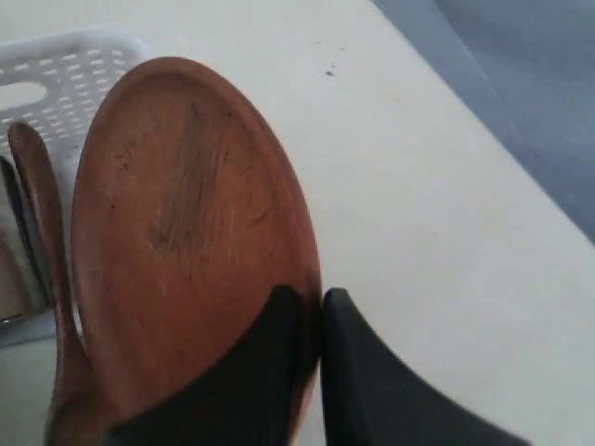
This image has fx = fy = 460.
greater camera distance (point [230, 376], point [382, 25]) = Point [382, 25]
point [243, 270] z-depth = 5.6 inches
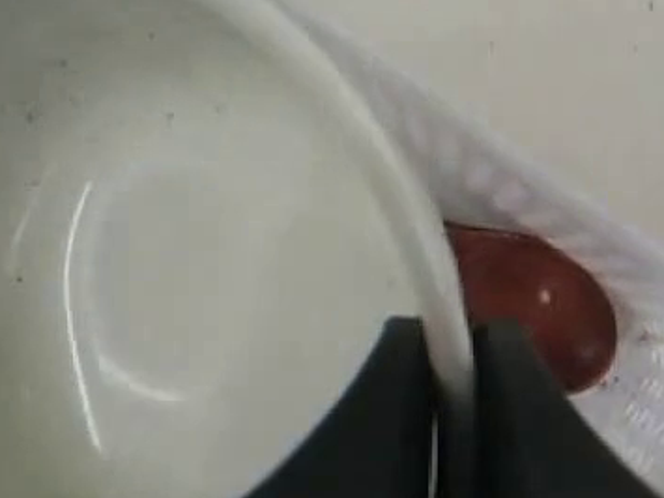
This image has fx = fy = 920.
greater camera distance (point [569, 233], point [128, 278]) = Point [569, 233]
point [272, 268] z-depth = 6.1 inches
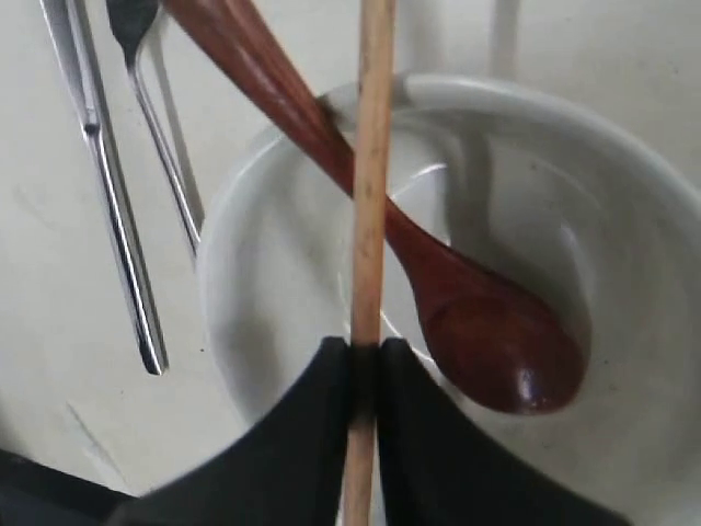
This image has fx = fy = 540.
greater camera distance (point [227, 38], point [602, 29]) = Point [602, 29]
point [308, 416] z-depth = 3.2 inches
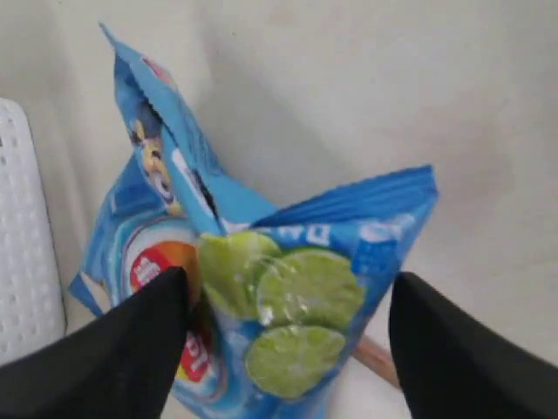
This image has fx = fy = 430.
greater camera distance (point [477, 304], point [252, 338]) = Point [477, 304]
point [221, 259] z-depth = 3.9 inches
